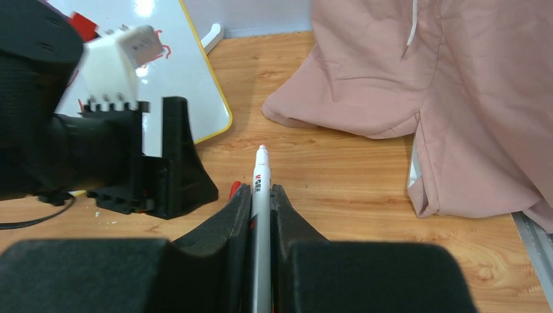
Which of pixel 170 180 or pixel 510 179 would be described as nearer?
pixel 170 180

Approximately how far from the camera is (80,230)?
455 mm

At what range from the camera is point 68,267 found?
0.03 metres

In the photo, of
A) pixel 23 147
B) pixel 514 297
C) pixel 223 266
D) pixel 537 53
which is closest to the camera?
pixel 223 266

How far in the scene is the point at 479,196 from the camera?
34.9 centimetres

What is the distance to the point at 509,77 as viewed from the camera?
0.907ft

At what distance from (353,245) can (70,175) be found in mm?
201

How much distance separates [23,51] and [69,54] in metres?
0.02

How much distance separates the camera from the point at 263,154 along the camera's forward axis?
6.84 inches

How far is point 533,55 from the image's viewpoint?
9.77 inches

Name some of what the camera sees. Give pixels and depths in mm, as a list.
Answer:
- marker (261,196): 128 mm

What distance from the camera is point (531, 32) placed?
9.58 inches

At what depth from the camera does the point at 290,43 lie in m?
0.65

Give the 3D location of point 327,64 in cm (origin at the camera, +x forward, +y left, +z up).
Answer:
(47.4, -9.1, 15.3)

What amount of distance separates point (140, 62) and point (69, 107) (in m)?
0.29

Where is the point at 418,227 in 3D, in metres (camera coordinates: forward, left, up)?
(0.371, -0.193, -0.096)

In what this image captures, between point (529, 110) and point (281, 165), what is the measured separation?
312 mm

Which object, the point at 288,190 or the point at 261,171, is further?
the point at 288,190
